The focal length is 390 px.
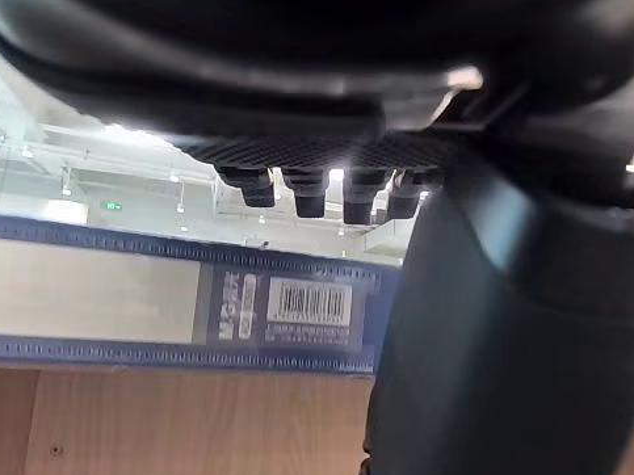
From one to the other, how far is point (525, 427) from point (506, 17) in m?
0.05

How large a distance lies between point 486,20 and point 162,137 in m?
0.05

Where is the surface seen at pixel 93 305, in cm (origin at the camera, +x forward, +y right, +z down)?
(9.9, -5.6, 1.7)

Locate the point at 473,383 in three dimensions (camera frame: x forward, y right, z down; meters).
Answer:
(0.049, 0.020, 0.019)

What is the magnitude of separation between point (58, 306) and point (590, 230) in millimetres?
113

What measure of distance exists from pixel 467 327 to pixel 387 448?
0.03m

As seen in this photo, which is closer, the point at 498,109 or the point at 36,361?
the point at 498,109

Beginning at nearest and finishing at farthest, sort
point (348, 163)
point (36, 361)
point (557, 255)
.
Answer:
point (557, 255) < point (348, 163) < point (36, 361)

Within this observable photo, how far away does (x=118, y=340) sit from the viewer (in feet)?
0.31

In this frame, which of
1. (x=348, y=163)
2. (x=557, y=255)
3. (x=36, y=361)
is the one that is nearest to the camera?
(x=557, y=255)

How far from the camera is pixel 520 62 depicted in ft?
0.15

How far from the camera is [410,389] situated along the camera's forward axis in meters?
0.06

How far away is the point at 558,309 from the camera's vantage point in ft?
0.14

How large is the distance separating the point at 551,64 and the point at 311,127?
31mm

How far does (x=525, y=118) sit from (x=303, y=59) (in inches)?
1.14

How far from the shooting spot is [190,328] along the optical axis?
0.323ft

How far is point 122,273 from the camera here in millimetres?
101

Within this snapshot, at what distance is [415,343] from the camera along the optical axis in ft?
0.20

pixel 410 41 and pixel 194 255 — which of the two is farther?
pixel 194 255

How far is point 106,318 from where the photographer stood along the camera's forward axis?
0.10m

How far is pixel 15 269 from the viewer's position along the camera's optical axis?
10.0cm

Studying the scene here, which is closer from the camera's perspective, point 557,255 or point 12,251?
point 557,255

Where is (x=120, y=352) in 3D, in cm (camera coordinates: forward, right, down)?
(9.5, -4.8, 2.8)
